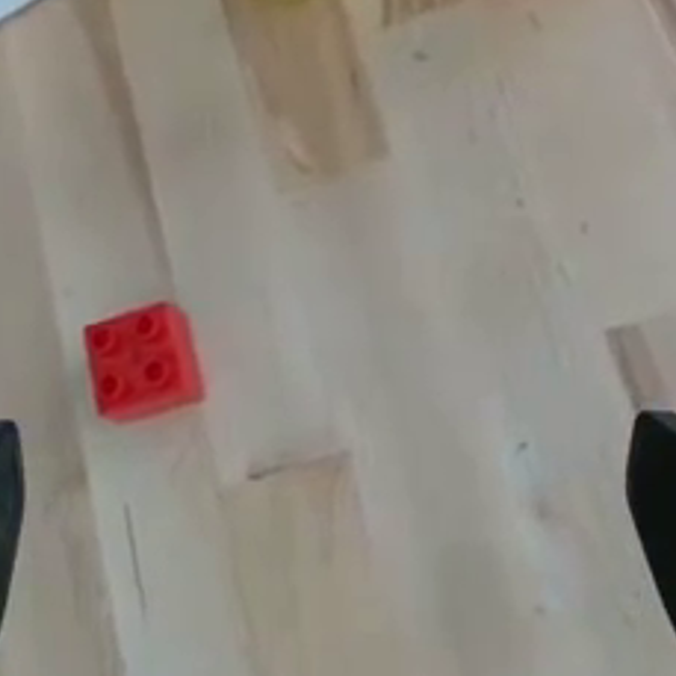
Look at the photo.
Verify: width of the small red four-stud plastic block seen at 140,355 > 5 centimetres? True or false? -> false
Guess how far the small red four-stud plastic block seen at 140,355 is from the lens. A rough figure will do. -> ~0.32 metres
